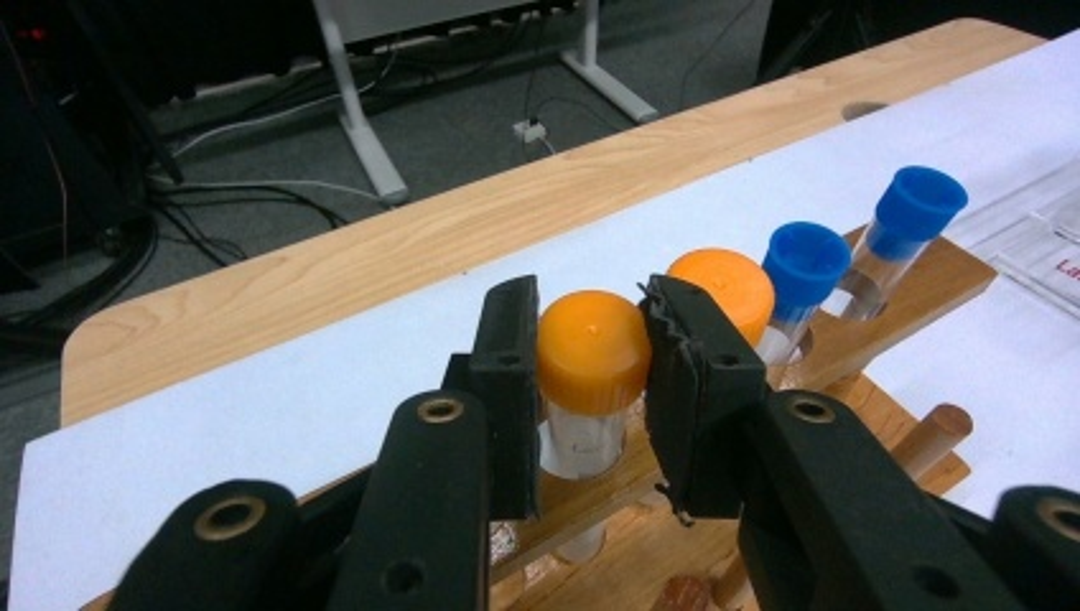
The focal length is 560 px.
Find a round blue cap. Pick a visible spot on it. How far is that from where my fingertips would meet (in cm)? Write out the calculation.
Where the fingertips would meet: at (587, 343), depth ≈ 11.4 cm
Round blue cap: at (808, 258), depth ≈ 11.8 cm
Forward = object depth - fingertip depth = 11.8 - 11.4 = 0.4 cm
Right of the fingertips ≈ 4.8 cm
Down from the fingertips ≈ -1.8 cm
Straight-line distance = √(forward² + right² + down²) = √(0.4² + 4.8² + (-1.8)²) = 5.1 cm
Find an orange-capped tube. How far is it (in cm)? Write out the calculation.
Pixel: (722, 271)
Edge pixels: (692, 252), (768, 316)
Apparent span = √((768 - 692)² + (316 - 252)²) = 99 px
Physical span ≈ 1.6 cm
Depth = focal length · physical span / apparent span = 560 · 1.6 / 99 = 9.1 cm
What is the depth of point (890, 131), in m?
0.374
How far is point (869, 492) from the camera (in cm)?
5.5
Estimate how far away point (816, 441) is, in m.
0.062
